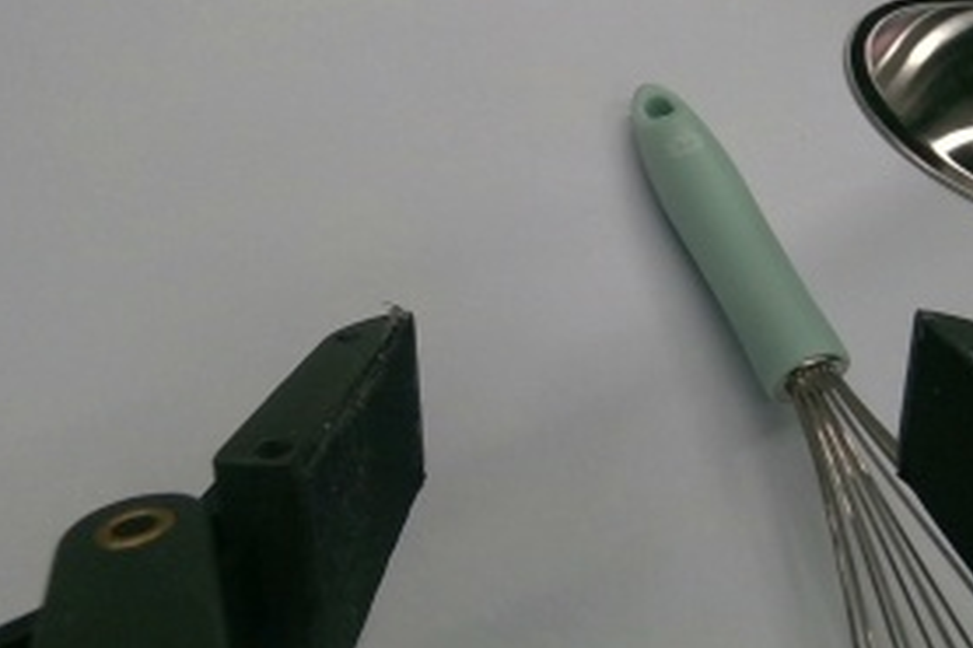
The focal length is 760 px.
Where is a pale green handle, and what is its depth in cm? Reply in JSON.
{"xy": [789, 338], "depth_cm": 18.7}
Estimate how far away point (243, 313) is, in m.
0.20
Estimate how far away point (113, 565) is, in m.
0.06
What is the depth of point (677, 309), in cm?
22.2
